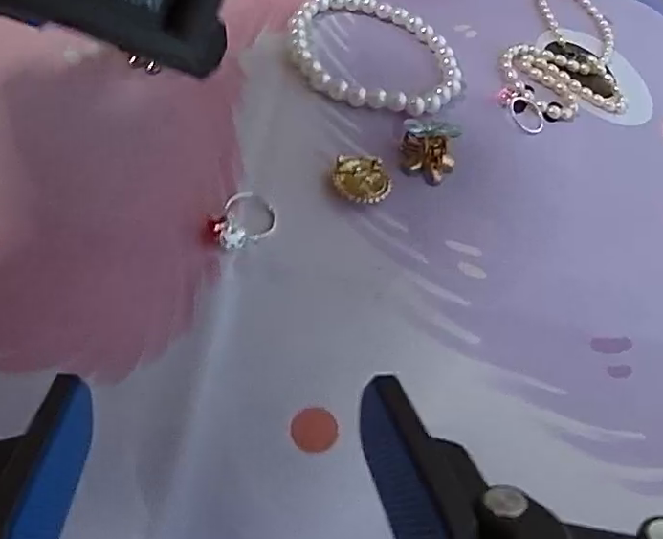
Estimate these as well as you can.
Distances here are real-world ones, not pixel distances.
- Determine the distance from the spot at (469, 166) to the spot at (222, 138).
- 8.9 centimetres
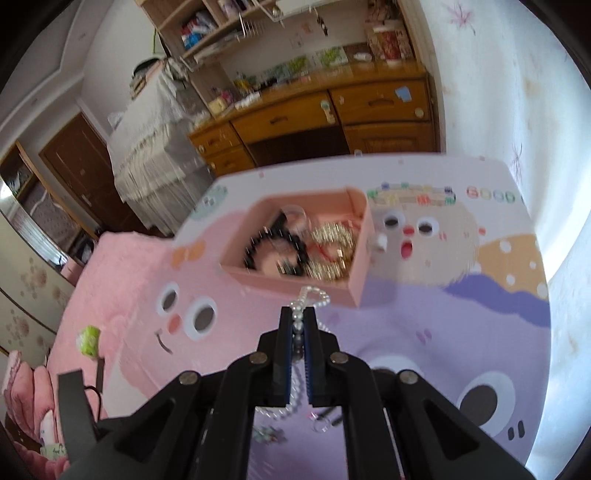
- Determine the distance from the spot at (226, 314) to the spot at (222, 85).
- 148.7 centimetres
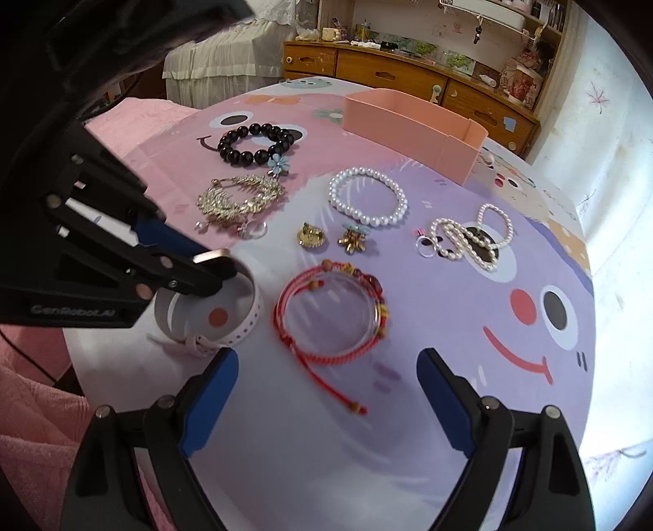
- Determine the distance from the spot at (298, 478) to the spot at (348, 129).
- 34.7 centimetres
